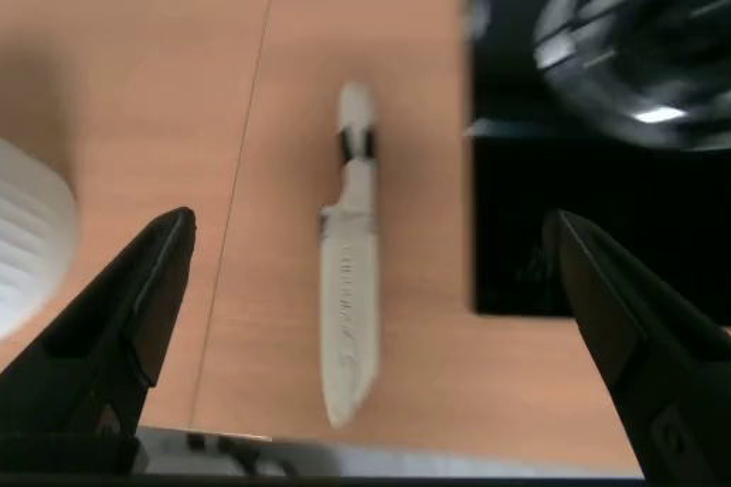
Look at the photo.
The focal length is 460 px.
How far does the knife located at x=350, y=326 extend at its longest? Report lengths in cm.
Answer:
I make the knife located at x=350, y=326 about 26.7 centimeters.
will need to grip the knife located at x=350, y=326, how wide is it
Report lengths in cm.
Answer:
Maybe 4.2 centimeters.
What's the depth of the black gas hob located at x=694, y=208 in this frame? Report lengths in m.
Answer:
The camera is 0.337 meters from the black gas hob located at x=694, y=208.
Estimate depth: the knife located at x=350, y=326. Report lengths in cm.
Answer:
Around 32.3 centimeters.
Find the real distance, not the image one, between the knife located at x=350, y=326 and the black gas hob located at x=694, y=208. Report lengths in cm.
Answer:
About 26.7 centimeters, straight-line.
